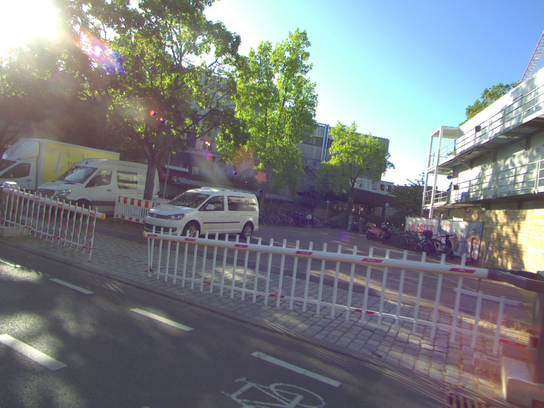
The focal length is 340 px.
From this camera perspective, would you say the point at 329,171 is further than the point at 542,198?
Yes

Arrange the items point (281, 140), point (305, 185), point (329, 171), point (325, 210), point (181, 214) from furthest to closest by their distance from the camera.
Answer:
point (305, 185)
point (325, 210)
point (329, 171)
point (281, 140)
point (181, 214)

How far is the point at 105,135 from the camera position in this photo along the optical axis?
91.5 feet

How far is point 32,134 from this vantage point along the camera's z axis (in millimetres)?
20411

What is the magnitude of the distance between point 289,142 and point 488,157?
47.5ft

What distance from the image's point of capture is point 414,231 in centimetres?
2116

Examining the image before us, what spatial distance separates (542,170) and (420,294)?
10.3m

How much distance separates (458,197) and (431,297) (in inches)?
558

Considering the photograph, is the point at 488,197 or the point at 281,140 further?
the point at 281,140

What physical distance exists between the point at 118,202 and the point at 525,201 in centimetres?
1734

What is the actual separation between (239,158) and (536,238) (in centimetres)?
1939

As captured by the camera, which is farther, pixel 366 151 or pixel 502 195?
pixel 366 151

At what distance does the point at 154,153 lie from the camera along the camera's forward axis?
47.4ft

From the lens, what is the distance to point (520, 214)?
494 inches

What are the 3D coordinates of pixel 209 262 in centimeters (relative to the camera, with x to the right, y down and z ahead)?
(-159, 145, 861)

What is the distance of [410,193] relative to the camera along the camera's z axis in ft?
110

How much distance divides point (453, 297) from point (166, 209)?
871 cm

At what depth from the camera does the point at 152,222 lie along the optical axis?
10.9 m

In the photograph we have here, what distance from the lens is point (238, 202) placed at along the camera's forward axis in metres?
13.0

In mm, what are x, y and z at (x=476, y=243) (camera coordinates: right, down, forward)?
(9782, 1811, 15599)

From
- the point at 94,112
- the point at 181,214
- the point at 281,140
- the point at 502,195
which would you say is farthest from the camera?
the point at 281,140

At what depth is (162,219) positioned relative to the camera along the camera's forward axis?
35.7 feet

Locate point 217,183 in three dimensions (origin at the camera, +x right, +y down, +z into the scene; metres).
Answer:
(-6.53, -2.34, 40.73)
